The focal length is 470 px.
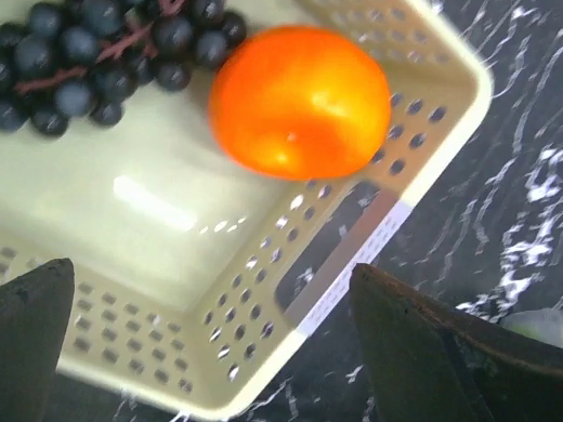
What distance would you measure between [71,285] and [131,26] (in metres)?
0.12

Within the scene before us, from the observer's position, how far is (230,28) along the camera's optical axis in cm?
20.8

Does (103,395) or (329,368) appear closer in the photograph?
(103,395)

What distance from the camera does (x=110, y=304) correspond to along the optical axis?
0.24 metres

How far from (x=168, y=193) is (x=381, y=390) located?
173 mm

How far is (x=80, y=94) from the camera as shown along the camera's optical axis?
192mm

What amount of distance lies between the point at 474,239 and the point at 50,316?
1.053 feet

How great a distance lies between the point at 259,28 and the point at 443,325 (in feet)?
0.64

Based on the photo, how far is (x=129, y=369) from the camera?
0.697 ft

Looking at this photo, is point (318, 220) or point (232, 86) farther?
point (318, 220)

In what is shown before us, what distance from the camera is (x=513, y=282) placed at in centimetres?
40.4

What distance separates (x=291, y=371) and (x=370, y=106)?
0.738ft

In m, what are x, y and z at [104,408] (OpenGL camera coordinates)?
(-0.123, -0.137, -0.309)

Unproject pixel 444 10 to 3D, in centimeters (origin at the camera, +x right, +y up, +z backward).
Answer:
(9.3, 11.6, -28.6)

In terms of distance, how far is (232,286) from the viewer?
282 millimetres

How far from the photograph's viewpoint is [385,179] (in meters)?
0.23

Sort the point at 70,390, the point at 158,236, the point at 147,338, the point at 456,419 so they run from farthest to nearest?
the point at 70,390, the point at 158,236, the point at 147,338, the point at 456,419

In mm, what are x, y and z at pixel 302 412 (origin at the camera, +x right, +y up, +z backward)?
(16, -162, -379)

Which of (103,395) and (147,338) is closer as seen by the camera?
(147,338)

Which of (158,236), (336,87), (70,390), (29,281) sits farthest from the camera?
(70,390)

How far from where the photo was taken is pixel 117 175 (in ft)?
0.81

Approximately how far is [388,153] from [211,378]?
14.8 cm

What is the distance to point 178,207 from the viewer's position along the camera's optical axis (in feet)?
0.88
